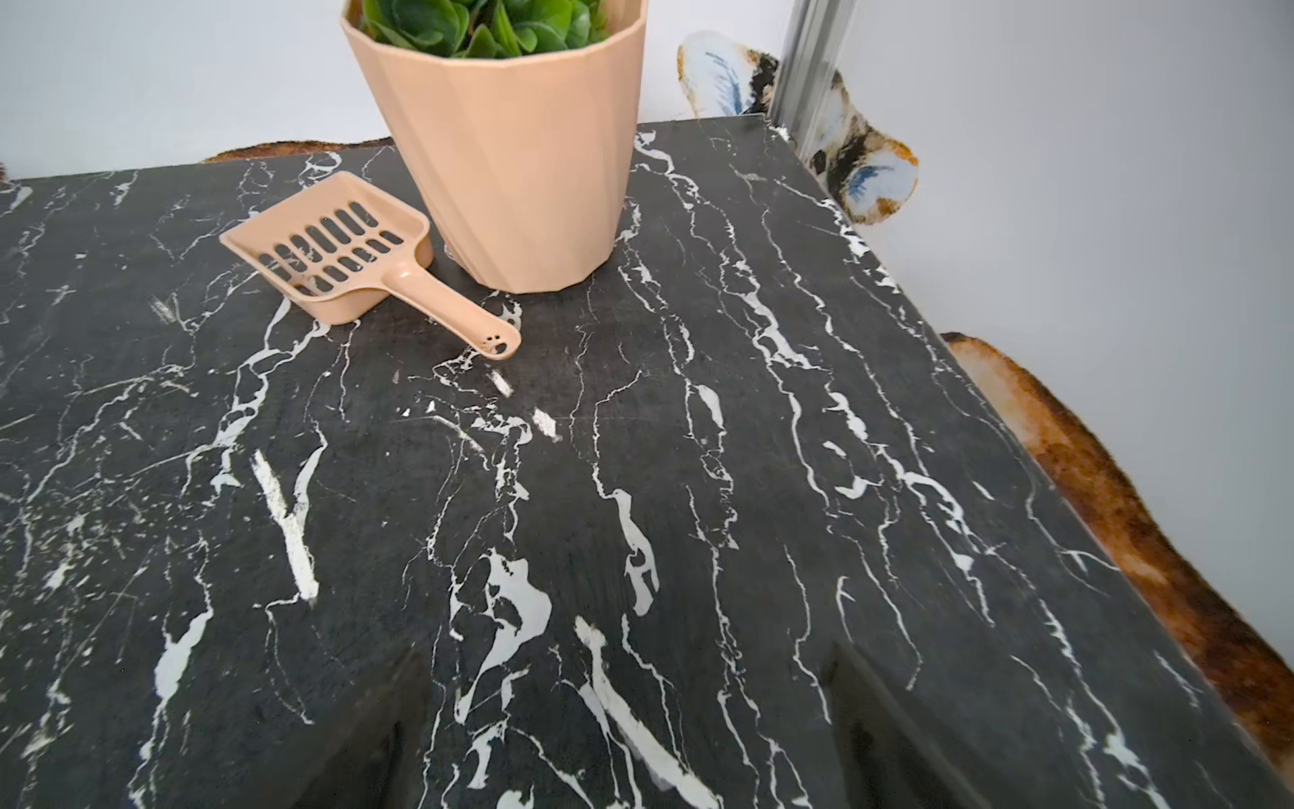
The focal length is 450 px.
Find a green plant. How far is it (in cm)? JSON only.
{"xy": [465, 29], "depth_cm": 17.7}
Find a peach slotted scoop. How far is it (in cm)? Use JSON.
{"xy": [339, 245], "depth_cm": 28.8}
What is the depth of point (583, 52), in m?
0.175
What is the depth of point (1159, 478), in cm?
21.7
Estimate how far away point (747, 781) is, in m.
0.156
